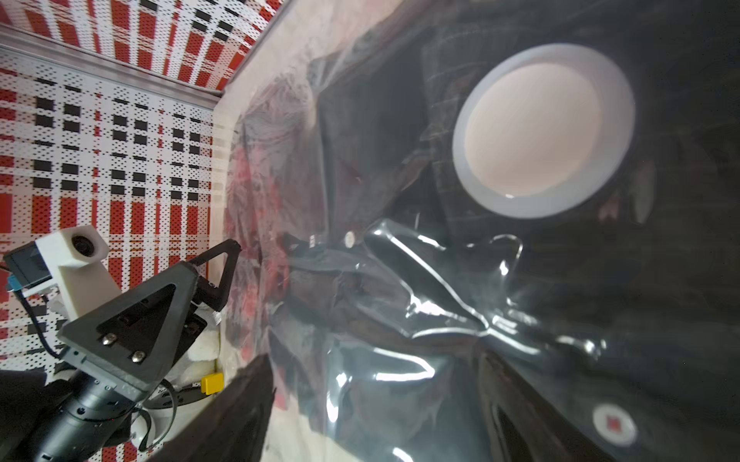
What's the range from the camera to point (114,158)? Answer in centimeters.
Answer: It's 56.4 centimeters away.
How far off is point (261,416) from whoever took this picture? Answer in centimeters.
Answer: That's 9.1 centimeters.
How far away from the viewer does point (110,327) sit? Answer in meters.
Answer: About 0.185 meters.
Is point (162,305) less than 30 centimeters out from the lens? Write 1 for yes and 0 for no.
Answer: 1
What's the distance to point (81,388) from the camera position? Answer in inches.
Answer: Around 8.5 inches.
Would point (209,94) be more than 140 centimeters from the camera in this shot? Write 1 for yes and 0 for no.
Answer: 0
